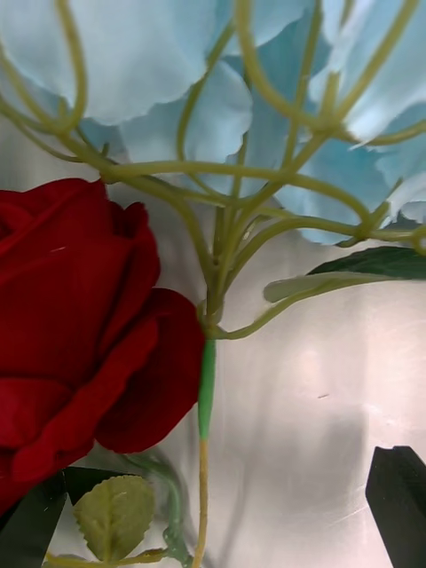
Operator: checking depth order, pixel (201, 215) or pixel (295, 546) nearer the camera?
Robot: pixel (201, 215)
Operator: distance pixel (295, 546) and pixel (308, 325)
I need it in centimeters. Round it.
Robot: 9
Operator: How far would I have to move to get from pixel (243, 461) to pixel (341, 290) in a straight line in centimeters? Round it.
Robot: 7
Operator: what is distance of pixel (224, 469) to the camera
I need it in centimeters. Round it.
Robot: 13
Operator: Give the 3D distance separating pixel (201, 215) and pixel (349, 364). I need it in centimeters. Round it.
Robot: 7
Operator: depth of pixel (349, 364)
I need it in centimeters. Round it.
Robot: 12
